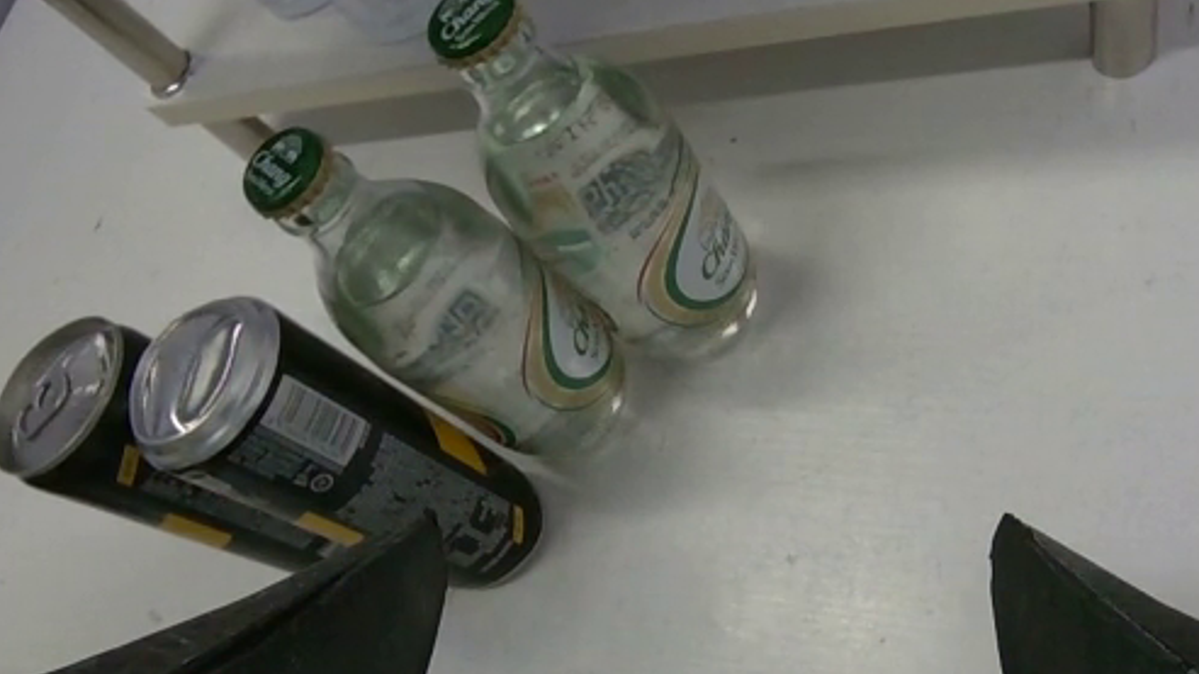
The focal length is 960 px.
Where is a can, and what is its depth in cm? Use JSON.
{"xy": [249, 409], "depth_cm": 26.4}
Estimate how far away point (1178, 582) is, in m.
0.300
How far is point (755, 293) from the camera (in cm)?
39.3
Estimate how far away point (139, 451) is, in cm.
27.5
